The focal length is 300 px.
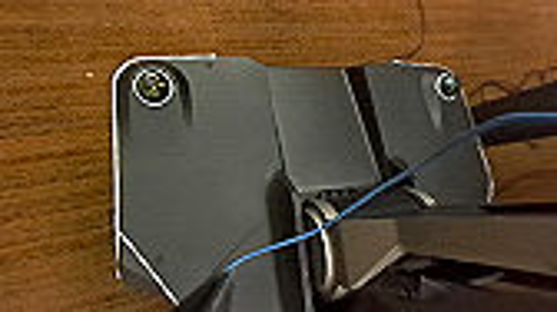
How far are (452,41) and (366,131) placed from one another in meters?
0.607

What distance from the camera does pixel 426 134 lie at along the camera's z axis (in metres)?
0.553

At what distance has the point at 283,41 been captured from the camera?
832 millimetres

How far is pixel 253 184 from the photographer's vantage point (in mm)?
419

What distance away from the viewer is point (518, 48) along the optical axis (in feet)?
3.199

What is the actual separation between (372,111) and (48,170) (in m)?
0.650

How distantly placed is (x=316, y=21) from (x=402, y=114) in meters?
0.397

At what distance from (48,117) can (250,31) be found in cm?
50.5

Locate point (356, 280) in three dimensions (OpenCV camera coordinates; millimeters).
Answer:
(82, 130, 315)

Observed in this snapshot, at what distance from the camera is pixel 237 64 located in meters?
0.463

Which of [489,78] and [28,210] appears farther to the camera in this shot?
[489,78]

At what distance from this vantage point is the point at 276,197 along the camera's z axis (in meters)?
0.421

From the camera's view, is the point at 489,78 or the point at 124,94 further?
the point at 489,78

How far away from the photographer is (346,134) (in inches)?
20.83

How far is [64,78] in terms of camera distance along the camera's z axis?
2.100 ft

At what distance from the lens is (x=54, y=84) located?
622 mm

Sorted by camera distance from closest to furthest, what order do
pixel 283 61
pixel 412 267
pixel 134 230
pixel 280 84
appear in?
pixel 412 267 < pixel 134 230 < pixel 280 84 < pixel 283 61

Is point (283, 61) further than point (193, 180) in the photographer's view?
Yes

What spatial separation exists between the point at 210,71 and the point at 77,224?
0.442m

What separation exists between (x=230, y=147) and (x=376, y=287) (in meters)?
0.252

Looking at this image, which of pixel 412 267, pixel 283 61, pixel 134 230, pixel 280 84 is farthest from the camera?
pixel 283 61

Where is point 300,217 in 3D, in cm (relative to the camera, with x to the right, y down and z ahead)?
(2.8, 7.8, 38.2)

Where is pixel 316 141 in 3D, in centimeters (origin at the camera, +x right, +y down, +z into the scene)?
(6.4, -2.5, 50.3)
